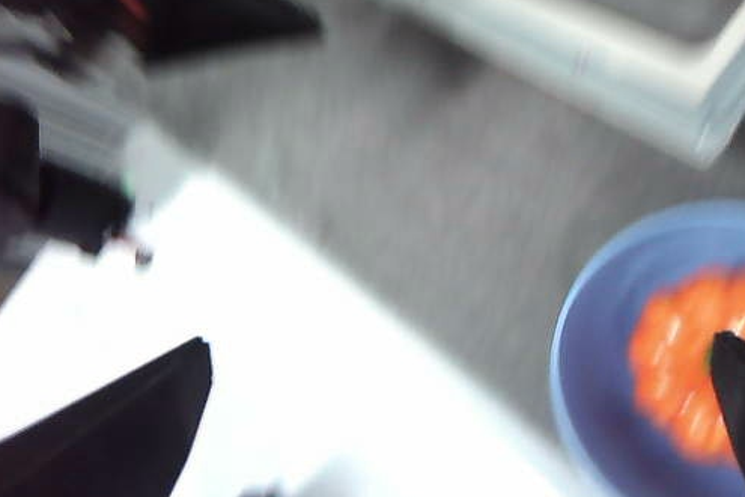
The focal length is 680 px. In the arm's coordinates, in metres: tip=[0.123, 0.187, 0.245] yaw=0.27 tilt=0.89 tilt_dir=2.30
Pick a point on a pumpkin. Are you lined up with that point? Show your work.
Pumpkin: at (675, 363)
Spot straight below the gripper: (673, 429)
Error right in the picture: about 0.004 m
Error up in the picture: about 0.025 m
Picture right, in the arm's axes = (cos(yaw), sin(yaw)) = (cos(0.27), sin(0.27)) = (0.964, 0.267)
Picture up, in the arm's axes = (-sin(yaw), cos(yaw)) = (-0.267, 0.964)
Move = error right * picture right + error up * picture up = 0.004 * (0.964, 0.267) + 0.025 * (-0.267, 0.964) = (-0.003, 0.025) m
Target = tip + move = (0.123, 0.187) + (-0.003, 0.025) = (0.120, 0.212) m
Distance to move = sqrt((-0.003)^2 + 0.025^2) = 0.025 m
Lined up (within 0.02 m)? 0.025 >= 0.02, so no
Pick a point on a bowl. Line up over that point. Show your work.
Bowl: at (605, 437)
Spot straight below the gripper: (673, 429)
Error right in the picture: about -0.032 m
Error up in the picture: about -0.002 m
Picture right, in the arm's axes = (cos(yaw), sin(yaw)) = (cos(0.27), sin(0.27)) = (0.964, 0.267)
Picture up, in the arm's axes = (-sin(yaw), cos(yaw)) = (-0.267, 0.964)
Move = error right * picture right + error up * picture up = -0.032 * (0.964, 0.267) + (-0.002) * (-0.267, 0.964) = (-0.030, -0.010) m
Target = tip + move = (0.123, 0.187) + (-0.030, -0.010) = (0.093, 0.177) m
Distance to move = sqrt((-0.030)^2 + (-0.010)^2) = 0.032 m
Already lined up (within 0.02 m)? 0.032 >= 0.02, so no
